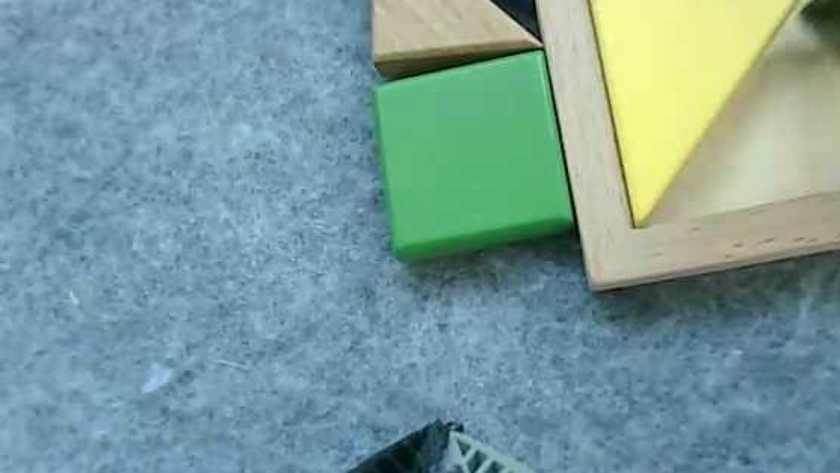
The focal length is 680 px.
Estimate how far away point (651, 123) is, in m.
0.124
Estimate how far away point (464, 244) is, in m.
0.129
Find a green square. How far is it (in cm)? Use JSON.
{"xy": [473, 156], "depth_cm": 12.9}
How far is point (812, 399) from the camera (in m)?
0.125
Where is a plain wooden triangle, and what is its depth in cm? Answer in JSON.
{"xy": [438, 14], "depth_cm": 13.2}
